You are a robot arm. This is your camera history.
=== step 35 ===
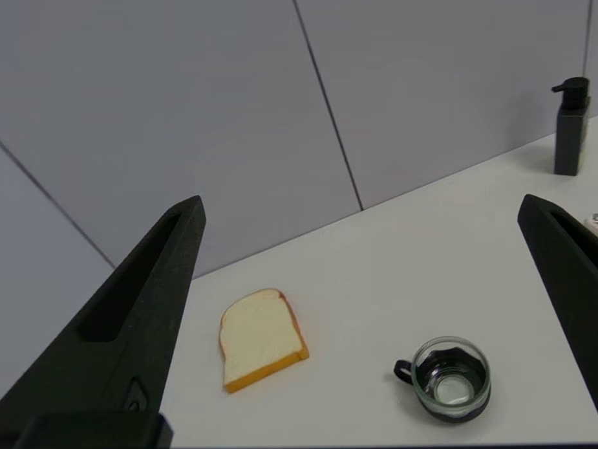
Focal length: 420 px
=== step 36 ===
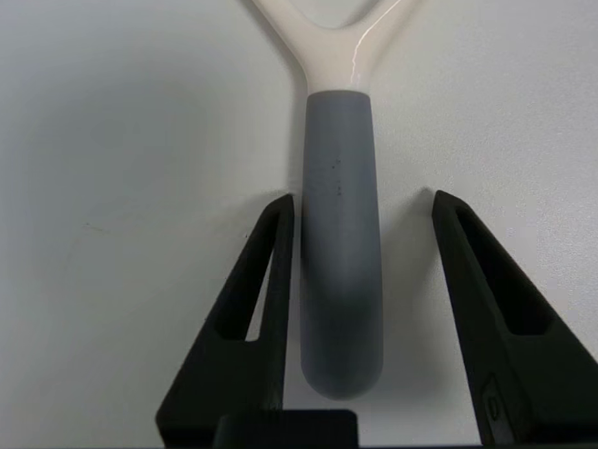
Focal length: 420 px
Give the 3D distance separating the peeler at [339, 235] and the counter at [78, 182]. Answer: 8.7 cm
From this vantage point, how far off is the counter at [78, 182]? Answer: 14.0 cm
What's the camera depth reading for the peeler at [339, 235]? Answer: 11.8 cm
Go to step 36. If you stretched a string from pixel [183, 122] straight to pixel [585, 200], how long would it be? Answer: 12.6 cm
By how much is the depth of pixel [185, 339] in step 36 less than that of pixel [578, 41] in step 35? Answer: 45.6 cm
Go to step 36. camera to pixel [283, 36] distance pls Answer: 12.5 cm
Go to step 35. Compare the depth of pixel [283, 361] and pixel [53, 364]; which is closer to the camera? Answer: Pixel [53, 364]
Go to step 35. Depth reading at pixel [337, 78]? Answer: 57.3 cm
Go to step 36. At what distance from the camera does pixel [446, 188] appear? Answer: 12.4 cm
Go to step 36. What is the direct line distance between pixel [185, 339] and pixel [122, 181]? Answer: 5.5 cm
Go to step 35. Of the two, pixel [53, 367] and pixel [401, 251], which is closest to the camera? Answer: Pixel [53, 367]
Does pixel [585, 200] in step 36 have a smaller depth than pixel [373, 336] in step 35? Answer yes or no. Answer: Yes
